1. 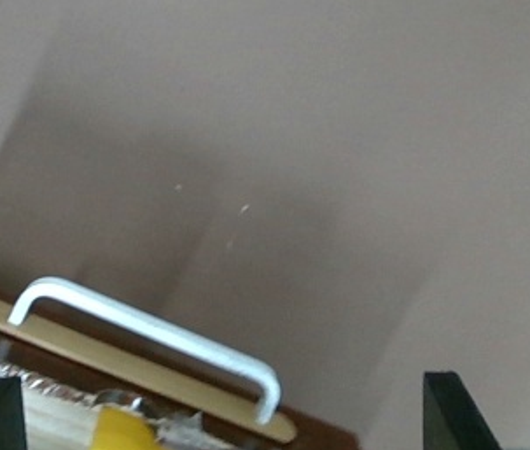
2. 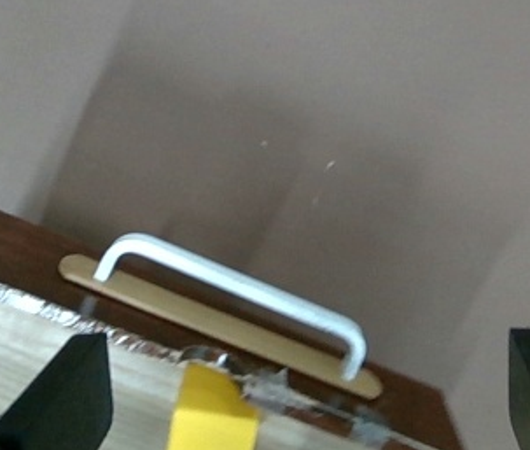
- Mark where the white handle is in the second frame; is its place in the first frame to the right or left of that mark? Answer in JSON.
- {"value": "left"}
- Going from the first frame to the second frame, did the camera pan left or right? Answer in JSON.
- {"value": "left"}
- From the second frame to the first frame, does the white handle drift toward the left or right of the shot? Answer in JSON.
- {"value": "left"}
